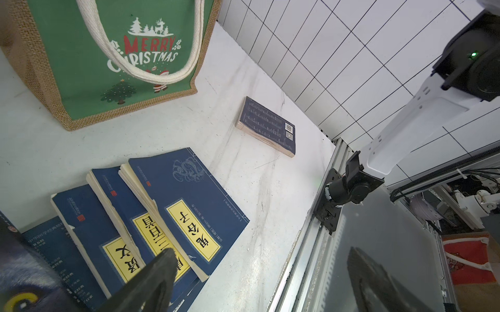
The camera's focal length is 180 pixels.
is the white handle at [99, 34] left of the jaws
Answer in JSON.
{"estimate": true}

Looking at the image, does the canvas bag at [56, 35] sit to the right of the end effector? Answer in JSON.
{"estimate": false}

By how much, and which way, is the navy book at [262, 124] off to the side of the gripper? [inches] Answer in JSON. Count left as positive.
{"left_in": -0.5}

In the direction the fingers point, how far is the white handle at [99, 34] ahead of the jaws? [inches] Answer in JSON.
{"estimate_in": 5.8}

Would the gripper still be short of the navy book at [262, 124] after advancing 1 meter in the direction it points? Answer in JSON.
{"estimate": false}

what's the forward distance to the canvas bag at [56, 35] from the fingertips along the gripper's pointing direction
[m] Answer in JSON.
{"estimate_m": 0.156}

